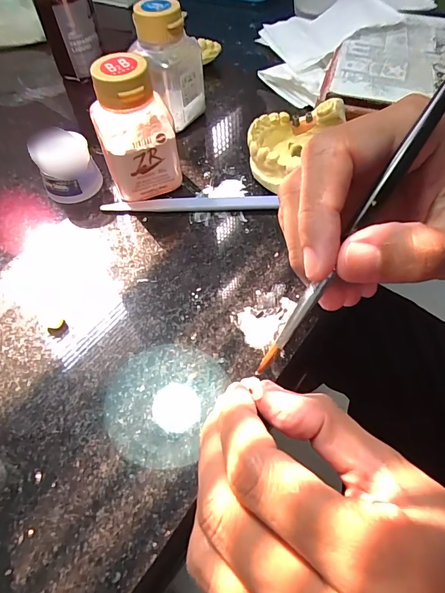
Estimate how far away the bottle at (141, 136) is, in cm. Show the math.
Edges: (109, 54), (158, 196)
Physical span ≈ 8.6 cm
Span in pixels = √((158 - 109)² + (196 - 54)²) = 150 px
Focal length ≈ 380 px
Depth = focal length × physical span / span in pixels = 380 × 8.6 / 150 = 21.8 cm
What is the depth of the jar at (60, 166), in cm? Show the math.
Edges: (49, 128), (82, 202)
Physical span ≈ 5.0 cm
Span in pixels = √((82 - 49)² + (202 - 128)²) = 81 px
Depth = focal length × physical span / span in pixels = 380 × 5.0 / 81 = 23.5 cm
